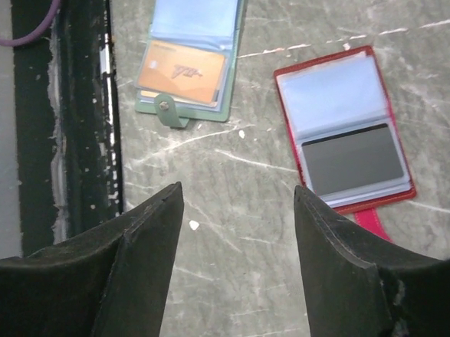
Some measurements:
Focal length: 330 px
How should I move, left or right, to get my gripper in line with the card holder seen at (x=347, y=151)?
Right
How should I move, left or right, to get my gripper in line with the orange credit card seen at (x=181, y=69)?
Left
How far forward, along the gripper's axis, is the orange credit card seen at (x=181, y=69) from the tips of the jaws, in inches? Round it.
8 inches
